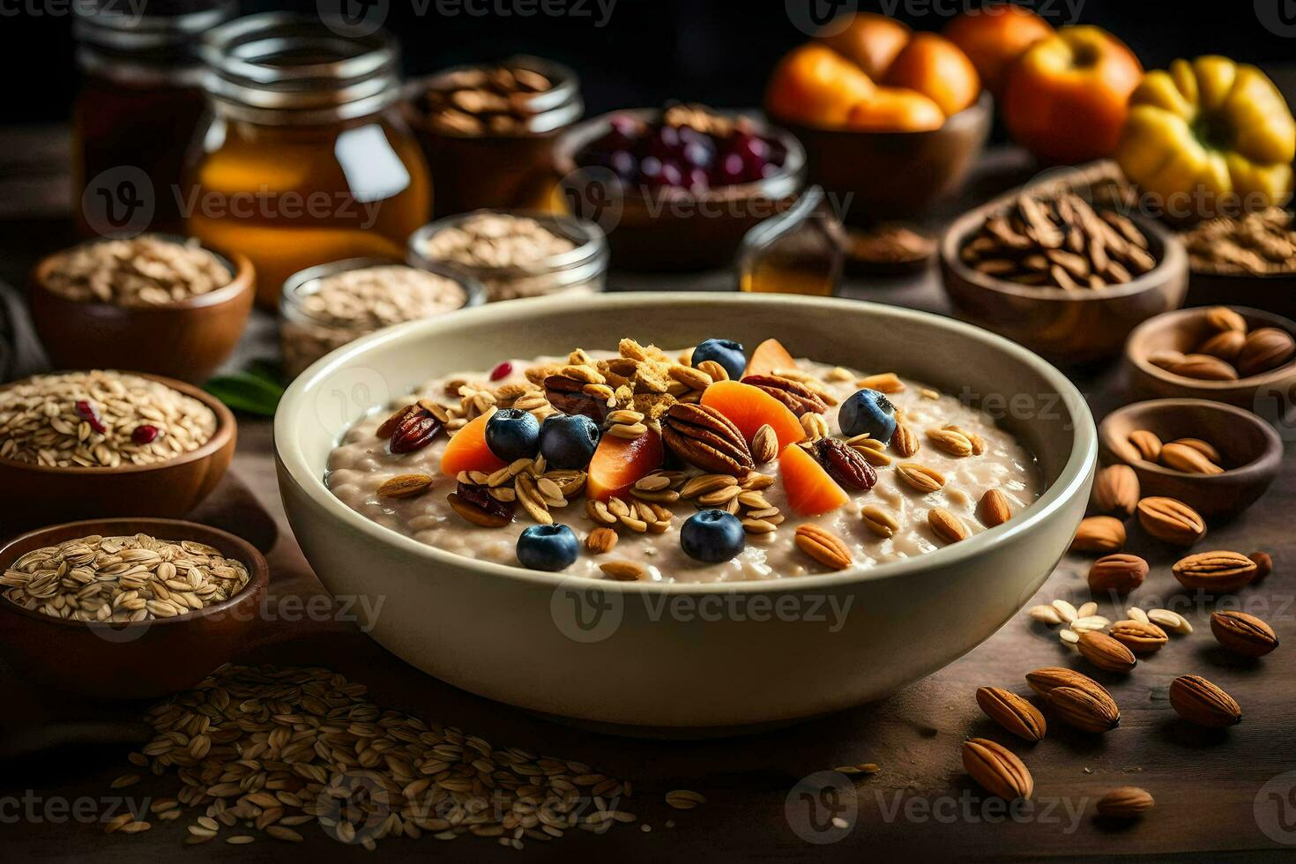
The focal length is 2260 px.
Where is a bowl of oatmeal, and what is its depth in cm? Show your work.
Position in the image: (683, 495)
Opposite edges: (281, 488), (1085, 502)
Apparent size = sqrt((1085 - 281)^2 + (502 - 488)^2) = 804 px
True size: about 19.2 cm
Depth = focal length * true size / apparent size = 2260 * 19.2 / 804 = 54.0 cm
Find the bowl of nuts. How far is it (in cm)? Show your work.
Position in the image: (1063, 267)
Opposite edges: (941, 256), (1188, 280)
Apparent size = sqrt((1188 - 941)^2 + (280 - 256)^2) = 248 px
True size: about 7.8 cm
Depth = focal length * true size / apparent size = 2260 * 7.8 / 248 = 71.1 cm
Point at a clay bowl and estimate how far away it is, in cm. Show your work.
Position in the image: (672, 207)
Opposite edges: (562, 197), (791, 204)
Apparent size = sqrt((791 - 562)^2 + (204 - 197)^2) = 229 px
True size: about 7.9 cm
Depth = focal length * true size / apparent size = 2260 * 7.9 / 229 = 78.0 cm
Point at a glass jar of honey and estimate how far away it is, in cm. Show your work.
Position in the image: (303, 148)
Opposite edges: (288, 16), (316, 264)
Apparent size = sqrt((316 - 288)^2 + (264 - 16)^2) = 250 px
True size: about 8.2 cm
Depth = focal length * true size / apparent size = 2260 * 8.2 / 250 = 74.1 cm
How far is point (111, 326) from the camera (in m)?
0.675
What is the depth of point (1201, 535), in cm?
60.9
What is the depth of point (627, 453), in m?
0.545
